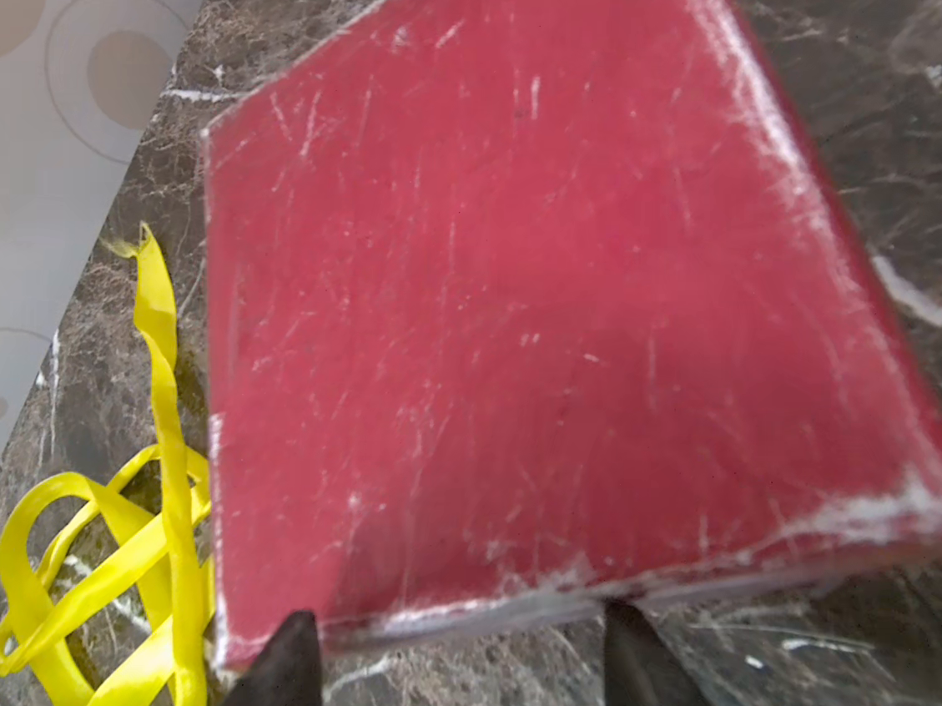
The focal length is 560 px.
(1) Should you shift left or right to be lined up with the yellow ribbon?
Solution: left
(2) Please estimate how far the yellow ribbon lies ahead of the gripper tips along its pointing axis. Round it. Don't use digits.
Solution: nine centimetres
